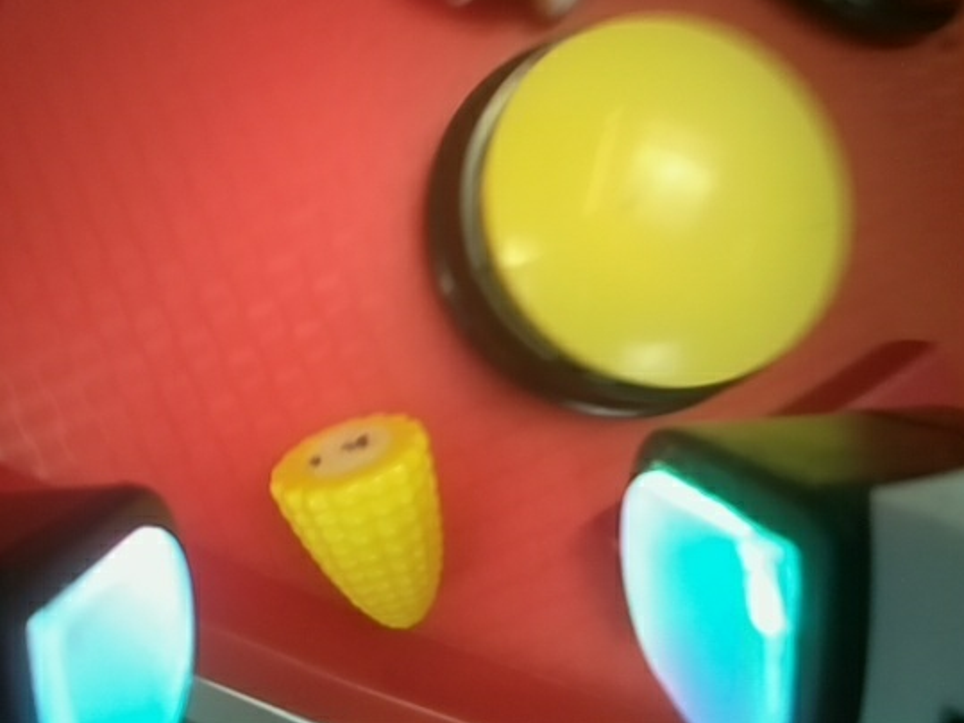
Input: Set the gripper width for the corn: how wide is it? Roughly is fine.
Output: 1 inch
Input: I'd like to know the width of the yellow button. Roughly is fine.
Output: 3 inches
